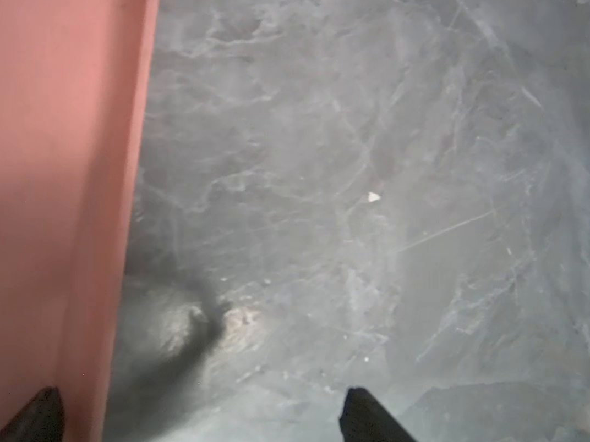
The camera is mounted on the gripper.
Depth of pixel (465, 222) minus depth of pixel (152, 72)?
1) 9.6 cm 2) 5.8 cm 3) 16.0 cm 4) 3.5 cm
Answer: 1
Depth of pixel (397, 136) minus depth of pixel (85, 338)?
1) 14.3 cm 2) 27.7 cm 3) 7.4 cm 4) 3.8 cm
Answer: 3
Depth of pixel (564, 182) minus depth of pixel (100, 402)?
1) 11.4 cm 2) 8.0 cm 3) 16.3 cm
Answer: 3
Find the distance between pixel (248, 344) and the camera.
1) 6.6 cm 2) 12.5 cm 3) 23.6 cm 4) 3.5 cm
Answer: 2
